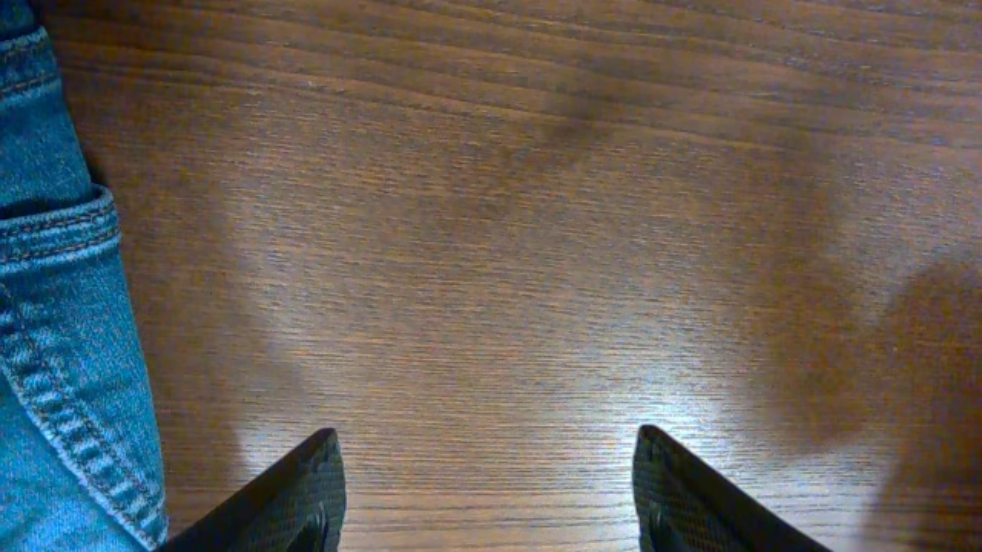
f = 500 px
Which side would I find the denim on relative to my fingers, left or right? left
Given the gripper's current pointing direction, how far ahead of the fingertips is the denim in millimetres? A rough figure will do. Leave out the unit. 35
